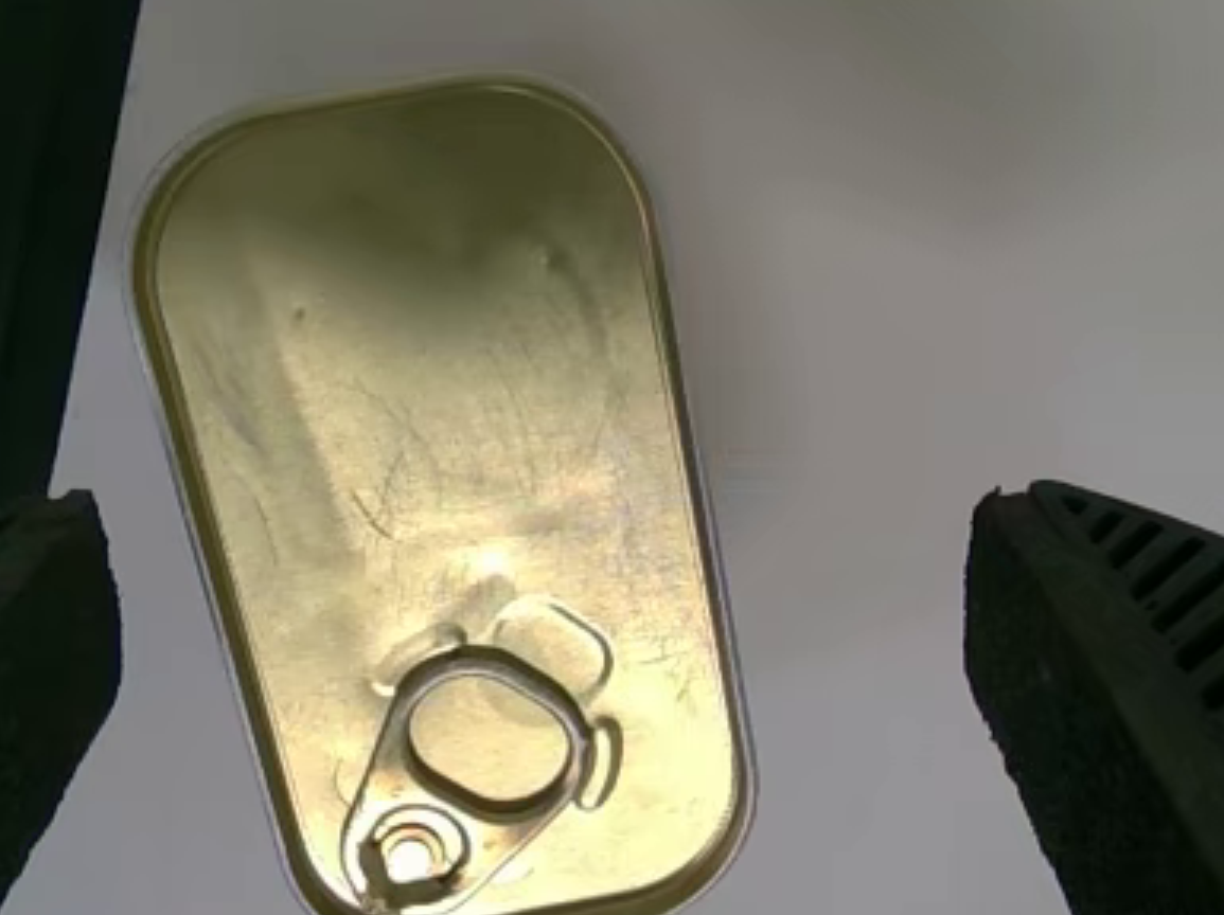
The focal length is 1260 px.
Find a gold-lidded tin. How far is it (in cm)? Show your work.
Location: (398, 293)
Opposite edges: (206, 563), (693, 473)
Size in the image = √((693 − 206)² + (563 − 473)²) = 495 px
Physical size ≈ 5.4 cm
Distance = focal length × physical size ÷ size in the image = 1260 × 5.4 ÷ 495 = 13.7 cm
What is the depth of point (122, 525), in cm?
18.0
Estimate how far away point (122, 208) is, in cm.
17.0
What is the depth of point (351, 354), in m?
0.131
